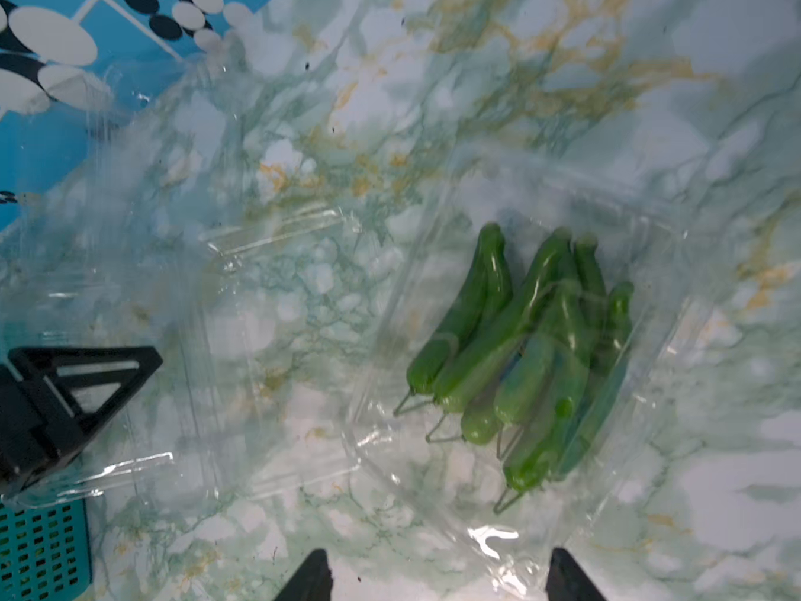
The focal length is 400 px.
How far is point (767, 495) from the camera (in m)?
0.185
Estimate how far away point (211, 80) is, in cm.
34.1
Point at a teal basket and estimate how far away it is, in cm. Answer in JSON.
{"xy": [24, 576], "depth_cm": 39.3}
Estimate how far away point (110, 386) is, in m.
0.282
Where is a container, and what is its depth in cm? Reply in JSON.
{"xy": [506, 188], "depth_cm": 23.5}
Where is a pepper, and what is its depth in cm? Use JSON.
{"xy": [466, 376], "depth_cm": 20.1}
